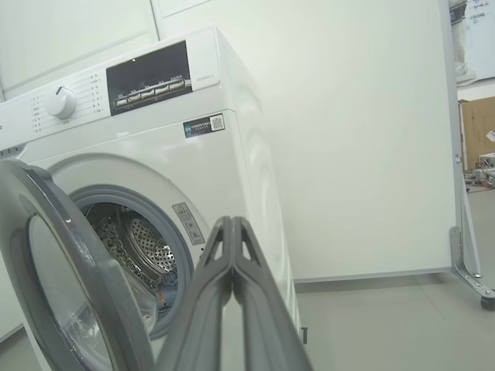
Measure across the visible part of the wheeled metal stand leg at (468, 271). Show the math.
Physical size ≈ 24.6 cm
Opposite edges: (450, 240), (490, 310)
Size in pixels = sqrt((490 - 450)^2 + (310 - 240)^2) = 81 px
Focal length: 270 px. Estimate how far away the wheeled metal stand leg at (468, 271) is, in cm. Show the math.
Distance = focal length * physical size / size in pixels = 270 * 24.6 / 81 = 82.0 cm
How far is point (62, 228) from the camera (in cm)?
29.3
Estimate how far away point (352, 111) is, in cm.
90.7
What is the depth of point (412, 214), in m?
0.950
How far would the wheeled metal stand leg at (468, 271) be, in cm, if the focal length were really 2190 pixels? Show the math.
Distance = focal length * physical size / size in pixels = 2190 * 24.6 / 81 = 665.1 cm
